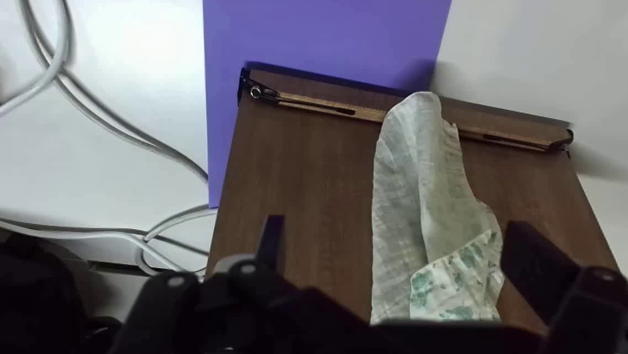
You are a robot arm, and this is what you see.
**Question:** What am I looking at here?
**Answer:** It's a view past black gripper parts of a dark brown board with a wrinkled pale cloth draped on it, with a purple panel behind and pale cables on a white surface to the left.

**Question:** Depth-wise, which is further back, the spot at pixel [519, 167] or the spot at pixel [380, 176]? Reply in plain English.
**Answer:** It would be the spot at pixel [519, 167].

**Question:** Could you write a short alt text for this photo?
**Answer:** A crumpled pale cloth with a green print at one end lies on a dark brown wooden surface, with black gripper parts in the foreground.

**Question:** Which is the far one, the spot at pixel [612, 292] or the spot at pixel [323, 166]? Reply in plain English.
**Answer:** The farther one is the spot at pixel [323, 166].

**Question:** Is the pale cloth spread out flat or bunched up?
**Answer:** It is bunched and folded over on itself rather than spread out flat.

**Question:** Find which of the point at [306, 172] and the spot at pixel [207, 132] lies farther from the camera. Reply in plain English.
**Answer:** Looks like the spot at pixel [207, 132].

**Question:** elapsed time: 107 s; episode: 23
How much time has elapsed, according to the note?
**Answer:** 107 s

